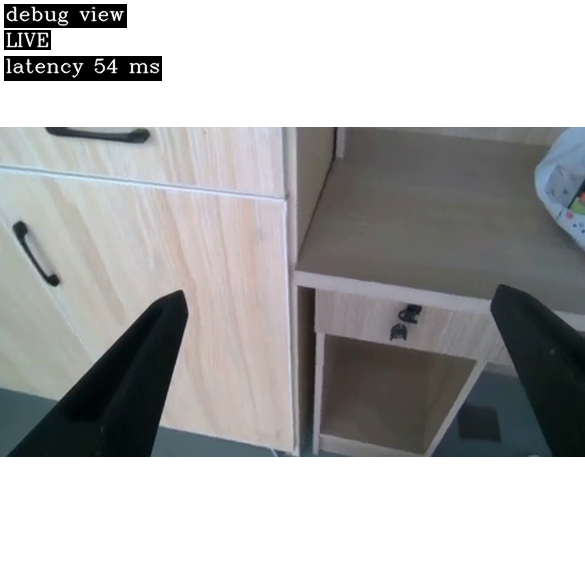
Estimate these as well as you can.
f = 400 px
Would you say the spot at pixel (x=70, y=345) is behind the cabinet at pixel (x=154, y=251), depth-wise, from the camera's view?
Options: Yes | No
Yes

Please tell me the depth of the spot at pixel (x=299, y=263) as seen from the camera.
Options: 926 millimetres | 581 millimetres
581 millimetres

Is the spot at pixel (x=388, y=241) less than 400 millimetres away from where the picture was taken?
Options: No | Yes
No

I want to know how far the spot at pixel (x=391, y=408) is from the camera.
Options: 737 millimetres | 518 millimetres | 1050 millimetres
1050 millimetres

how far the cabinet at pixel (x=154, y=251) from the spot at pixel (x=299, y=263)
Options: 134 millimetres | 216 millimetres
216 millimetres

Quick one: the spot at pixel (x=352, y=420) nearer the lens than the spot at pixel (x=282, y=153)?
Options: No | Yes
No

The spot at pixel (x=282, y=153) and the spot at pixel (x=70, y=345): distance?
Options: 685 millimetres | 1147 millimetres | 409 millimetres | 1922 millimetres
685 millimetres

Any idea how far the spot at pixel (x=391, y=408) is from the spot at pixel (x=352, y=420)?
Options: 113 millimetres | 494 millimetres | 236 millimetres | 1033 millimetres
113 millimetres

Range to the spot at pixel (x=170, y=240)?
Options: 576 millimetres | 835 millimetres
576 millimetres

